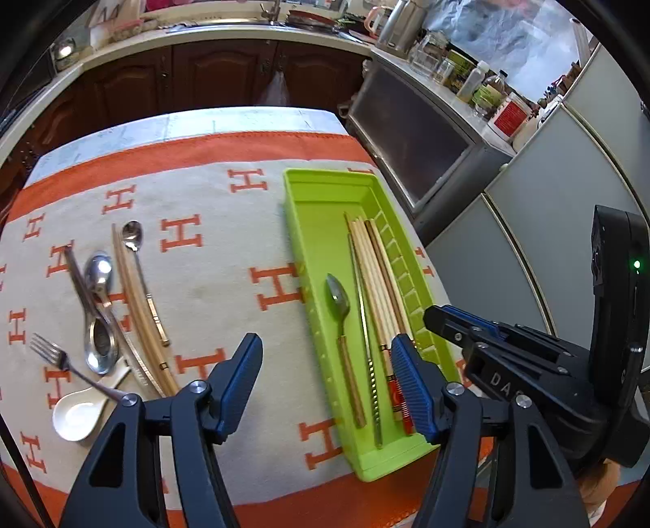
less depth (the surface at <382, 92> vs the surface at <448, 353>):
The surface at <448, 353>
which nearer the surface at <237, 264> vs the surface at <270, 218>:
The surface at <237, 264>
depth gap the surface at <373, 159> vs the surface at <149, 160>:
22 inches
camera range to the surface at <124, 200>:
9 inches
